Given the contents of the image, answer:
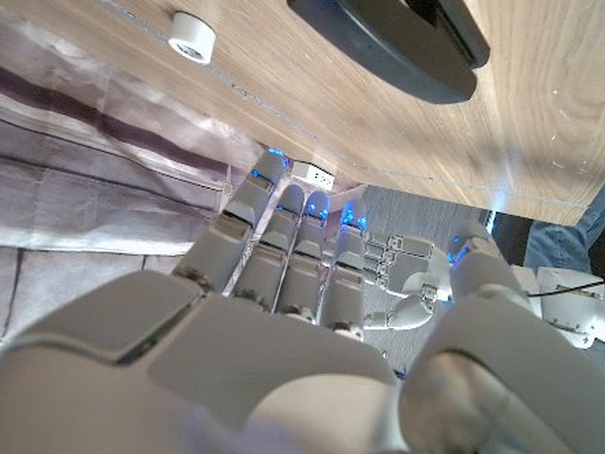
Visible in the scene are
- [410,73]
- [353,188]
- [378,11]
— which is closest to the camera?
[378,11]

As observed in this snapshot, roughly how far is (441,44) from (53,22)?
545 mm

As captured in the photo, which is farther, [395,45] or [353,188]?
[353,188]

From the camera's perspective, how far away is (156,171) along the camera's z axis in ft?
2.226

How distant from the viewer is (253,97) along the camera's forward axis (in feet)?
1.649

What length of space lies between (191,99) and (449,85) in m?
0.570

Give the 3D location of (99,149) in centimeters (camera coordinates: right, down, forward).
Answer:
(-35.9, -12.5, 58.0)

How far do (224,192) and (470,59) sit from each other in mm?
711

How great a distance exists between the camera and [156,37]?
0.403 meters

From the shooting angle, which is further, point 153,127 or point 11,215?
point 153,127

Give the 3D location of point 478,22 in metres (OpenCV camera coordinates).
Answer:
(0.114, -0.121, 0.196)

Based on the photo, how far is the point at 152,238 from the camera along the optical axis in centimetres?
65.7

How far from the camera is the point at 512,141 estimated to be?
1.123 feet

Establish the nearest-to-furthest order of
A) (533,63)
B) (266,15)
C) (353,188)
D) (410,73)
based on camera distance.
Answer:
(410,73) < (533,63) < (266,15) < (353,188)

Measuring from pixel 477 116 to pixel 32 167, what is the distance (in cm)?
62.8

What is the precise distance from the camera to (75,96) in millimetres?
556

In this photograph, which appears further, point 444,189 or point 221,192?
point 221,192

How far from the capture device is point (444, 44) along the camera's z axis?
18.6 centimetres

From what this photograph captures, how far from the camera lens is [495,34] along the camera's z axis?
201 millimetres

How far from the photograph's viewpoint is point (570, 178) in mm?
395

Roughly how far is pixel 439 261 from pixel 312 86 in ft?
0.935

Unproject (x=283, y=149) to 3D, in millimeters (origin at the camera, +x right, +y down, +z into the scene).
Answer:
(-49, -195, 862)

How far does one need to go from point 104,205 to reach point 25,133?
141 mm
